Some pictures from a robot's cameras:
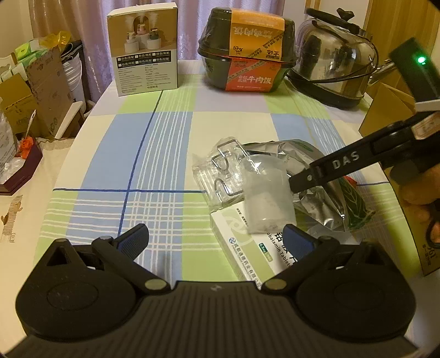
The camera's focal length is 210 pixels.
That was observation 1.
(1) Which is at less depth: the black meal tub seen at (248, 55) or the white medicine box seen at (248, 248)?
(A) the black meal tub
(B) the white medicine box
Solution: (B)
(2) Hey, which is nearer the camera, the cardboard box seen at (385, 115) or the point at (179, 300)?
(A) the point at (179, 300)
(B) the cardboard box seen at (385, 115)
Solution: (A)
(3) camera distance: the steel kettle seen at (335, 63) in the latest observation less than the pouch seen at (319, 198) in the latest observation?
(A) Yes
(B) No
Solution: (B)
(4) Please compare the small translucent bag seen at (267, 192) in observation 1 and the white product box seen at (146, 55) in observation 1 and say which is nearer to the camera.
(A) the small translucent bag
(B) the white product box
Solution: (A)
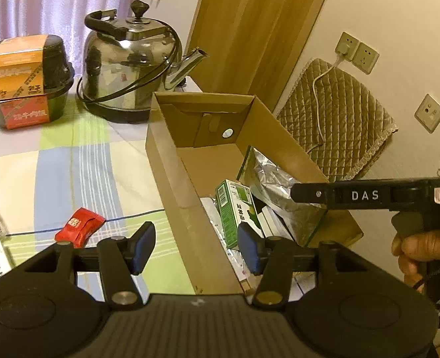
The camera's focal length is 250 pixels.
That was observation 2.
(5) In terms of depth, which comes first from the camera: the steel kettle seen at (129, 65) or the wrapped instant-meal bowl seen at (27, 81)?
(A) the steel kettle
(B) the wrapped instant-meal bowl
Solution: (B)
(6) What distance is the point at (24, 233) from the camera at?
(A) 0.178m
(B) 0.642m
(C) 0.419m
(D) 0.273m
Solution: (D)
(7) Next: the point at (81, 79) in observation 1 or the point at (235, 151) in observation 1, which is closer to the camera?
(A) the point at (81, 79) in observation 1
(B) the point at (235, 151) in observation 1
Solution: (B)
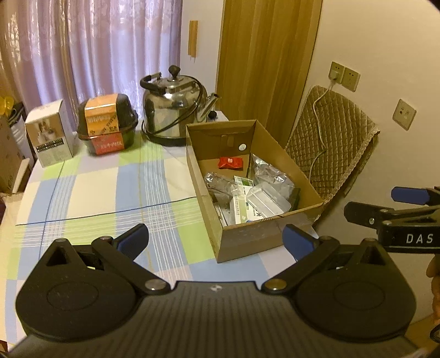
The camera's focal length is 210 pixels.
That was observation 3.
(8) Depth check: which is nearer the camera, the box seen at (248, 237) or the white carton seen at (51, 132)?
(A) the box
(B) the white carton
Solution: (A)
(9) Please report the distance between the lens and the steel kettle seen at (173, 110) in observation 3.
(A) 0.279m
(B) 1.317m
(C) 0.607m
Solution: (C)
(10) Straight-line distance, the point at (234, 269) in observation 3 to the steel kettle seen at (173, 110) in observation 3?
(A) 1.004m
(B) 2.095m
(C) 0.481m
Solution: (C)
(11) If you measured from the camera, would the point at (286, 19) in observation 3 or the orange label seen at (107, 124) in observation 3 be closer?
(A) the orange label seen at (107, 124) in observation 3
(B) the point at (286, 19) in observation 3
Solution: (A)
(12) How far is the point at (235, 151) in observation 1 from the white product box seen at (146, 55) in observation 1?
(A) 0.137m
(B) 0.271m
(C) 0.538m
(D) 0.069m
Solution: (B)
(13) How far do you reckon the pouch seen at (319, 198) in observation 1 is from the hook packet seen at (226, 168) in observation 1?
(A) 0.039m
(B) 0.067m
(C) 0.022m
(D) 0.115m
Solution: (D)
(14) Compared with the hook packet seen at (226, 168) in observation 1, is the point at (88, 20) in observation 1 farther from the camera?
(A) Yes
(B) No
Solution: (A)
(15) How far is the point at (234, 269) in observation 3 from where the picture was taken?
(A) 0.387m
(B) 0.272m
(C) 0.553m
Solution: (A)
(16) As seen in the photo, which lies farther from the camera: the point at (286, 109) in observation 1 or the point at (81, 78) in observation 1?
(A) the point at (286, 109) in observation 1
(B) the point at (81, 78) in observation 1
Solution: (B)
